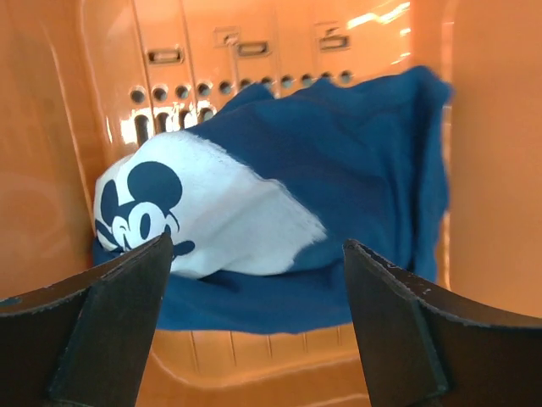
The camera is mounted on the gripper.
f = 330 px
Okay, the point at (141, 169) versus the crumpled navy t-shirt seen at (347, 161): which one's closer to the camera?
point at (141, 169)

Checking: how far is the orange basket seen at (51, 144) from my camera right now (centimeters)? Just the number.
19.2

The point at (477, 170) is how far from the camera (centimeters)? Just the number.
21.7

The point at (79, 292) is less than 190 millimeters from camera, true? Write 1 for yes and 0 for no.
1

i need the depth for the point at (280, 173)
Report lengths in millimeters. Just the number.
191

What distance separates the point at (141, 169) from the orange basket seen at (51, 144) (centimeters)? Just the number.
6.3

